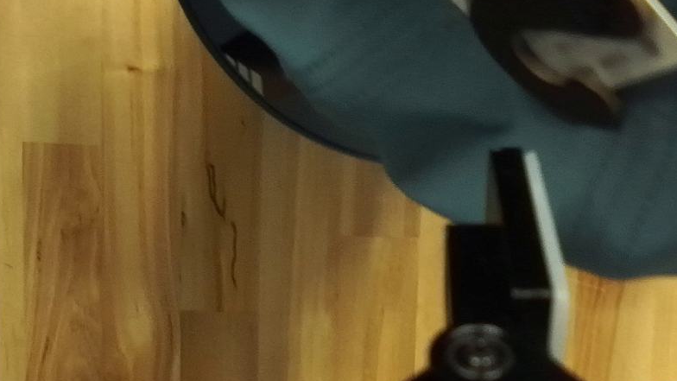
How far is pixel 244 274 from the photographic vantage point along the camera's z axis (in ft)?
1.75

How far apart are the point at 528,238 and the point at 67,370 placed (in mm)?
483

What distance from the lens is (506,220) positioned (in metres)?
0.12

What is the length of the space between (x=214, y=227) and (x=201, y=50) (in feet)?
0.33

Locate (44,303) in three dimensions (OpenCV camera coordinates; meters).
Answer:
(-0.170, 0.066, 0.547)

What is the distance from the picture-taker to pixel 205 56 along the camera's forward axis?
52.3 cm

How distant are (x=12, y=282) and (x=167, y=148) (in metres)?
0.12

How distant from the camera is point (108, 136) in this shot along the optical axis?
53.3 cm

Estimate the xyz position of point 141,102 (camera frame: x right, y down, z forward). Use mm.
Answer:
(-111, -50, 529)

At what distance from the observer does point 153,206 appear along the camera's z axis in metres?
0.54

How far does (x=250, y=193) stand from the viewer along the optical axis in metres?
0.53

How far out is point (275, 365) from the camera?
0.54m

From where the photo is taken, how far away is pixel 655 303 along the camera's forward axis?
0.51m

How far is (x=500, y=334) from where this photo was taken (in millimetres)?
103

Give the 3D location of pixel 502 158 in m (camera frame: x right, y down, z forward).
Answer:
(0.024, -0.005, 0.132)

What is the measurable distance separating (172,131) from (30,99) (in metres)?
0.08
